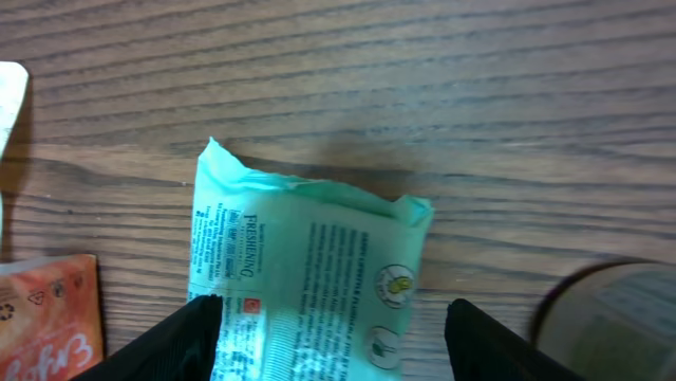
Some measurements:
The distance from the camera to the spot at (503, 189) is 0.120 m.
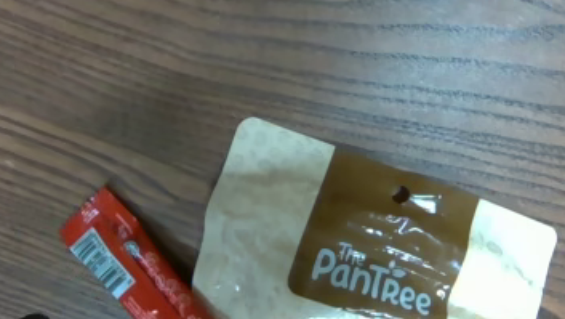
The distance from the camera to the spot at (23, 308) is 0.256 m.
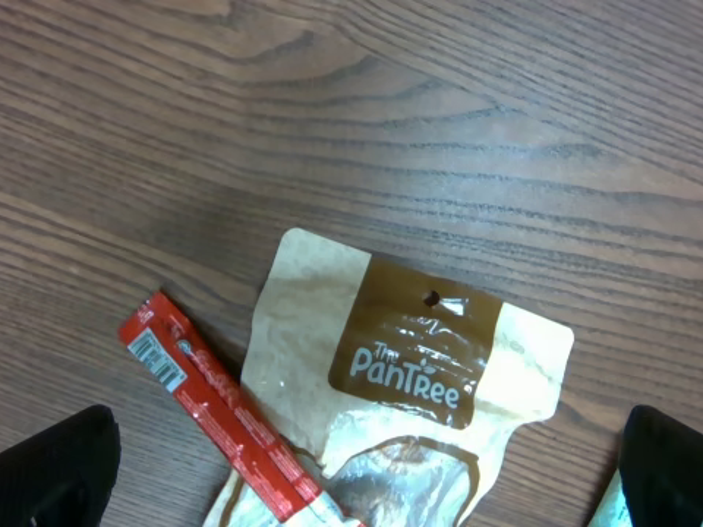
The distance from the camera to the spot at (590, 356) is 0.243 m.
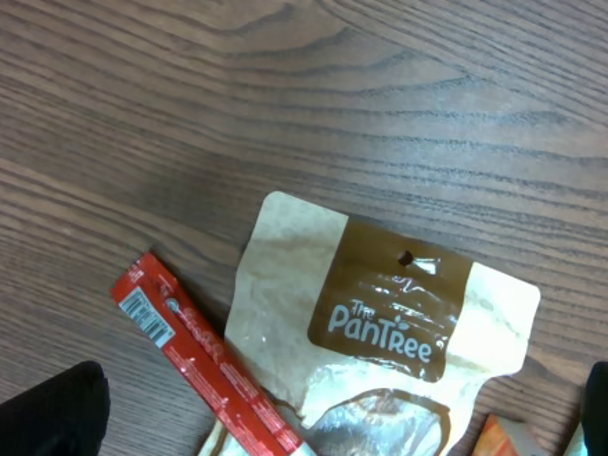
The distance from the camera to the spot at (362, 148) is 0.227 m.
